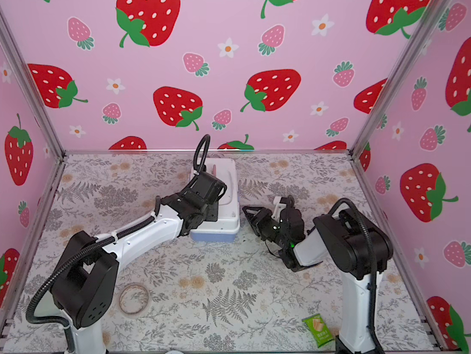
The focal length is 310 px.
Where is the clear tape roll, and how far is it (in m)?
(133, 298), 0.882 m
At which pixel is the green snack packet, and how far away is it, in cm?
(321, 335), 80.1 cm
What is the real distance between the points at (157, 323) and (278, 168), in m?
0.702
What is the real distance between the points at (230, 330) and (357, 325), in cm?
32.3
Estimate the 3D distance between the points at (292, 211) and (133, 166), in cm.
62.6
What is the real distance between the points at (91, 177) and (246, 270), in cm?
65.1
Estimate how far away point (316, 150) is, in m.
1.289
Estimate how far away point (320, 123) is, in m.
1.175
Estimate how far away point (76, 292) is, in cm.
47.5
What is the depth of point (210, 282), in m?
0.911
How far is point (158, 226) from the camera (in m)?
0.589
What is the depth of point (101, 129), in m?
1.190
